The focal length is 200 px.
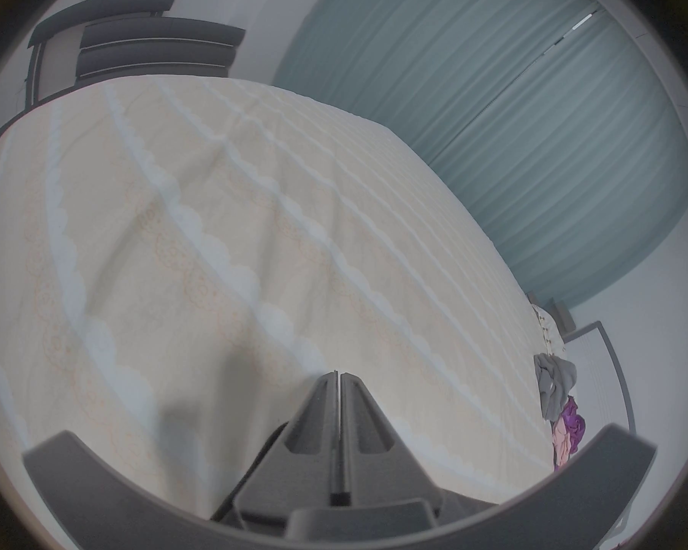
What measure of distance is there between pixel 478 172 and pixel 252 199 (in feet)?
4.925

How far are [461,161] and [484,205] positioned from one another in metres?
0.343

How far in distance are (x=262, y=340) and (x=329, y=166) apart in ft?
0.750

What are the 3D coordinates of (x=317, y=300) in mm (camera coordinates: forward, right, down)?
(128, -17, 17)

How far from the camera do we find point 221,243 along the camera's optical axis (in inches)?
4.22

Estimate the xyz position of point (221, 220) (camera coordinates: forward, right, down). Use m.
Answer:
(0.114, -0.080, -0.036)

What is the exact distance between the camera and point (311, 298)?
12.6 centimetres

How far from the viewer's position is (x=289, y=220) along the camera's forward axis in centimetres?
14.9

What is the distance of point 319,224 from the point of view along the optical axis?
166mm

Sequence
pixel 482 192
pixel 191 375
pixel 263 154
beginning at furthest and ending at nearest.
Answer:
pixel 482 192 → pixel 263 154 → pixel 191 375

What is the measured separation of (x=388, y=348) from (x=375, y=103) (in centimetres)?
163.8

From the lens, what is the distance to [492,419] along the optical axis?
0.178 metres

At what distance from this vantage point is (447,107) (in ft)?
3.129

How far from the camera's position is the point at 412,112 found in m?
1.072

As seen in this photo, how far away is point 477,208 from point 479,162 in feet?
1.060

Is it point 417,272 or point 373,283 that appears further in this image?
point 417,272

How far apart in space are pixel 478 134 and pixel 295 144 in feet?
4.592

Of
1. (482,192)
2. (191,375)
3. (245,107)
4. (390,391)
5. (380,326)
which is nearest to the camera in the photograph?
(191,375)

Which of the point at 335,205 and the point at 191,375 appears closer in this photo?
the point at 191,375

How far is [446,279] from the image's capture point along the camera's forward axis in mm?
269

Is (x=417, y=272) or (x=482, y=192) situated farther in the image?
(x=482, y=192)

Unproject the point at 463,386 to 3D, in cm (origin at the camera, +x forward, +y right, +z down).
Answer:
(17.4, 12.9, 11.9)

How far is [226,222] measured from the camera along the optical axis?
0.379ft
